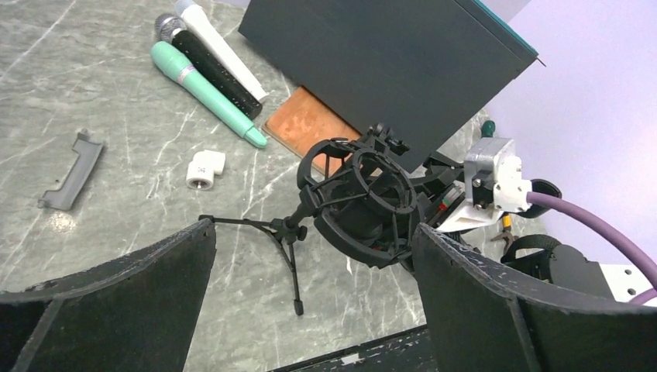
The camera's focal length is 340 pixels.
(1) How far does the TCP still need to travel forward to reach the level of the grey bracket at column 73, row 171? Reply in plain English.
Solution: About 20.3 centimeters.
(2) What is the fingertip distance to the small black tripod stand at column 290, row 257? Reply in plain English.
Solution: Around 37.3 centimeters, I'd say.
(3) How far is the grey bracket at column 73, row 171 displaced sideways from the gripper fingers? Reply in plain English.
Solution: Close to 32.5 centimeters left.
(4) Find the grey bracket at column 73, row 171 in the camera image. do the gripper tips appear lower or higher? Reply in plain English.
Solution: The gripper tips are lower in the camera image.
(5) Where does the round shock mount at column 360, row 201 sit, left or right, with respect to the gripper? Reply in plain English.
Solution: That's right.
